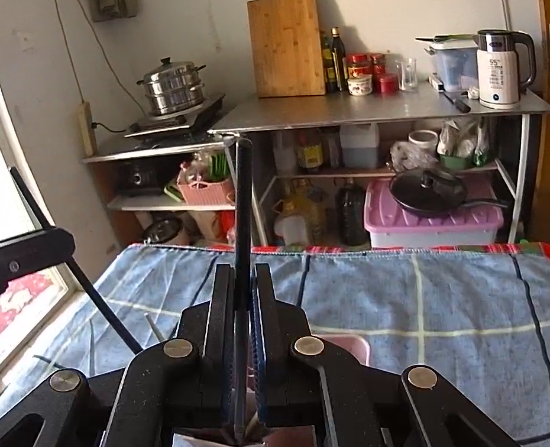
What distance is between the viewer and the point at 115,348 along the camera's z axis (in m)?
0.473

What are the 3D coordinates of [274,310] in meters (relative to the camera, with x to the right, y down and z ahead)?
(0.000, 0.024, 0.097)

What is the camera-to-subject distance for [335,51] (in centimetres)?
135.8

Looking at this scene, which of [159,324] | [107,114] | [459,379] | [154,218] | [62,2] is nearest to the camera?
[459,379]

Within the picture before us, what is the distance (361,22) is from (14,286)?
239.6 cm

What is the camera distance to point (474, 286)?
1.483 ft

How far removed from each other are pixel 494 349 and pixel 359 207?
1.289 meters

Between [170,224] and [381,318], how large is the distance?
1416 millimetres

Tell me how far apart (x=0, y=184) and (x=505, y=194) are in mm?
2097

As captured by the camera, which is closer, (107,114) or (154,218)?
(107,114)

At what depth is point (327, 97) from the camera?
1374mm

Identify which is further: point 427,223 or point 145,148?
point 145,148

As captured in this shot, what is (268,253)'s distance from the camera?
0.615 meters

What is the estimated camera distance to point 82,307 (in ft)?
1.861

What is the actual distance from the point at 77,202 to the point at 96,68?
0.635 meters

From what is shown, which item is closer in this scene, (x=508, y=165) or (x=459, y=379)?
(x=459, y=379)

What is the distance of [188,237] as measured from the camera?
1.762m

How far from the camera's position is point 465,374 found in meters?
0.348

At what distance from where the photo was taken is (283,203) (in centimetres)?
158.7

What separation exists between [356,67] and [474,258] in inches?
42.98

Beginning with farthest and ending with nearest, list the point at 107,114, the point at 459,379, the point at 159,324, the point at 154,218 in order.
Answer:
the point at 154,218
the point at 107,114
the point at 159,324
the point at 459,379

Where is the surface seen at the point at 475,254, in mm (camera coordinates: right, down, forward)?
(304, 54, 493)

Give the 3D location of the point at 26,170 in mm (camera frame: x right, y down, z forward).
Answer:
(-986, -191, 1199)
